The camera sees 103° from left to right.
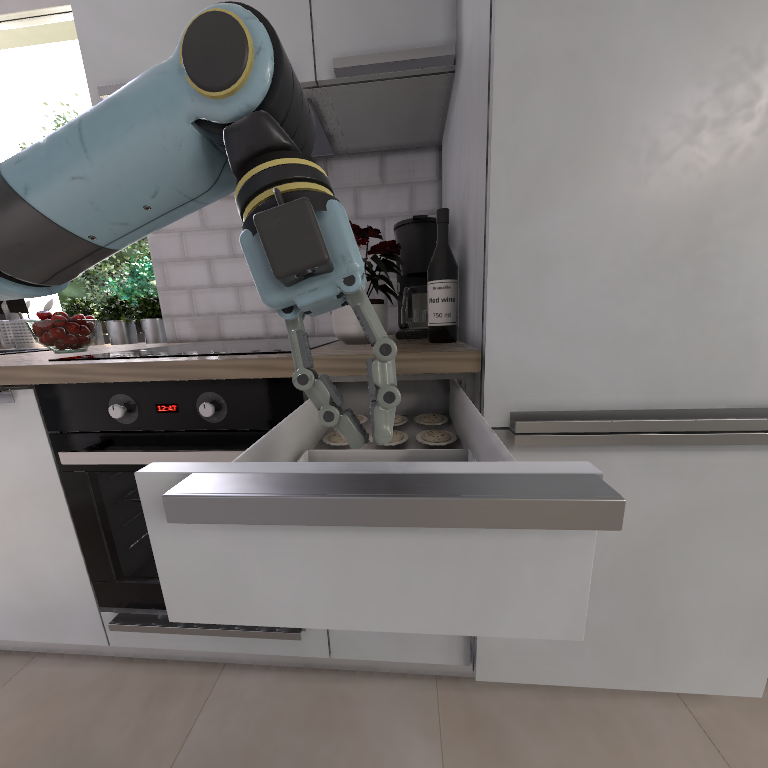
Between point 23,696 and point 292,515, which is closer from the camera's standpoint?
point 292,515

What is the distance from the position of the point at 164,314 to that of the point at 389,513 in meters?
1.450

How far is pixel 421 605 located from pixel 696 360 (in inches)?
23.84

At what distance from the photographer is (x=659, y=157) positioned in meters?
0.450

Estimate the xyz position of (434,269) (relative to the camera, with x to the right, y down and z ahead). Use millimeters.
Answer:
(115, -262, 687)

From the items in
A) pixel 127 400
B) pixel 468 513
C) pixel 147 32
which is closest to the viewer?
pixel 468 513

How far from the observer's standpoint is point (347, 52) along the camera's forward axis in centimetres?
72.8

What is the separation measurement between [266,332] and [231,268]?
276 millimetres

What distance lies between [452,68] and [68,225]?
0.921m

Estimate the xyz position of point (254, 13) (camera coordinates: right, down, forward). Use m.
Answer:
(-0.072, -0.205, 0.166)

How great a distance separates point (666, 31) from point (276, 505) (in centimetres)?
76.6

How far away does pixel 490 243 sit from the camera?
0.493 meters

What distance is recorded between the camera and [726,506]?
0.556 meters

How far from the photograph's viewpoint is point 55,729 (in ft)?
2.425

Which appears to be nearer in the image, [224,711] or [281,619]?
[281,619]

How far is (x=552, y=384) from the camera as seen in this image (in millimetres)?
534

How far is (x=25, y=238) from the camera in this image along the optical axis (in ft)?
0.663

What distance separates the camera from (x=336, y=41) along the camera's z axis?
0.725 metres

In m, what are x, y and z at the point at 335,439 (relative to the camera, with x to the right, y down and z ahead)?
(-0.086, 0.099, 0.535)

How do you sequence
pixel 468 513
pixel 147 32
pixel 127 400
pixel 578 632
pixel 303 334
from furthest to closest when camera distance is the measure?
pixel 147 32 > pixel 127 400 > pixel 578 632 > pixel 303 334 > pixel 468 513

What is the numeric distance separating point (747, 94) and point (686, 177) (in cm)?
11.9

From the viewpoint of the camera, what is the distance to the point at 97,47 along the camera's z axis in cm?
76.8
